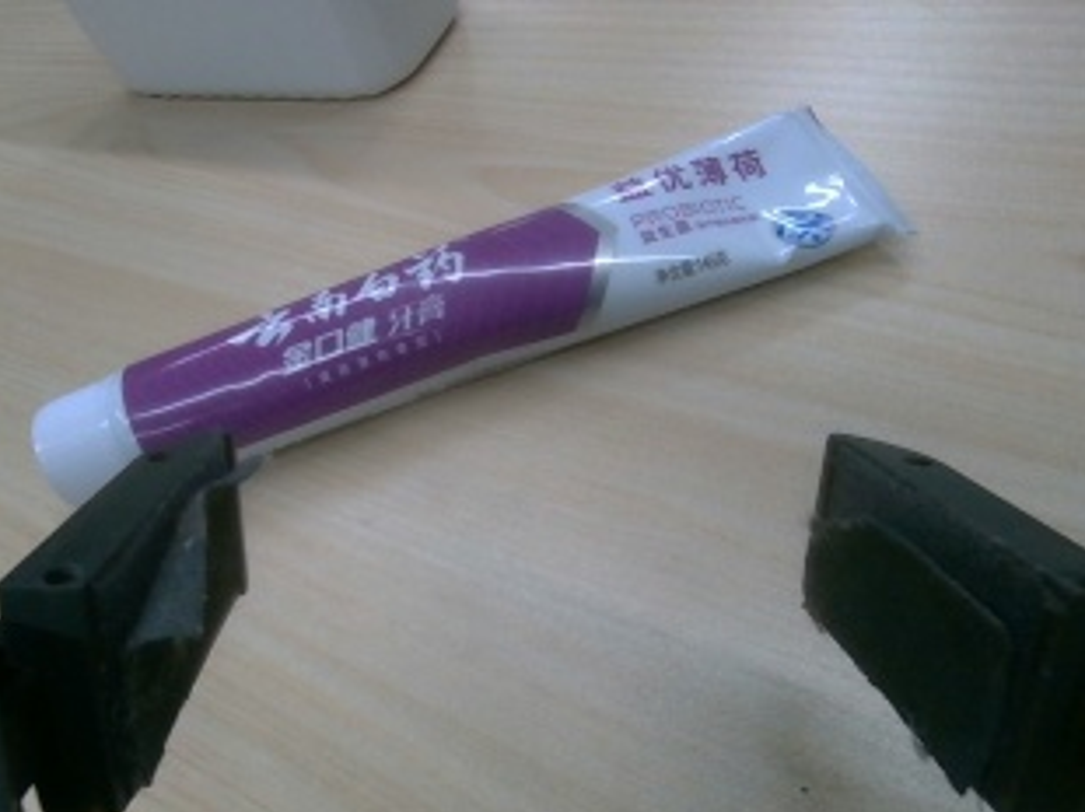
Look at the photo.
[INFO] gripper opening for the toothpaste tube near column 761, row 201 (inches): 1.2
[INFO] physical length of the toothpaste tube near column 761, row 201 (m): 0.197
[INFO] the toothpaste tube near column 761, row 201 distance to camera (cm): 17.2
